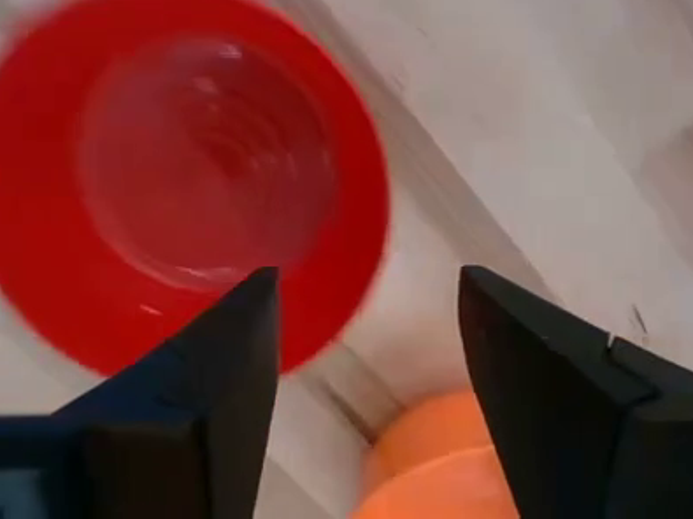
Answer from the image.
To fix the centring error on the red mini bowl at (174, 167), should the camera be rotated right or left?
left
If a hook dragged the red mini bowl at (174, 167) horizontally until it reached the nearer side edge of the picture, would it move left or right?
left
